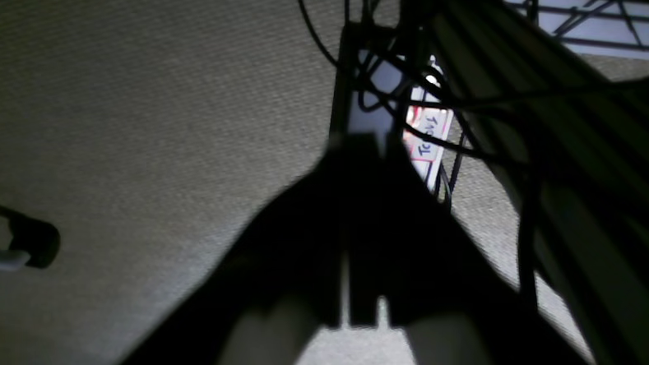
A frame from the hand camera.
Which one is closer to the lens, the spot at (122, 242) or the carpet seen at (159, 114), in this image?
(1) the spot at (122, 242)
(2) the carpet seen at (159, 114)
2
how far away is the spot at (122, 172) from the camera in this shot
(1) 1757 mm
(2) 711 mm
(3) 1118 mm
2
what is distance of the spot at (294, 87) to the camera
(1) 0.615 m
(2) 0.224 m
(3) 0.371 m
1
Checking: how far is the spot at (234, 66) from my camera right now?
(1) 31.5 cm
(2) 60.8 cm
2
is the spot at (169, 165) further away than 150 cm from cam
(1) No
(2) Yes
1
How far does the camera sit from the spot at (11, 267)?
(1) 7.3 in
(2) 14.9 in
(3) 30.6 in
3
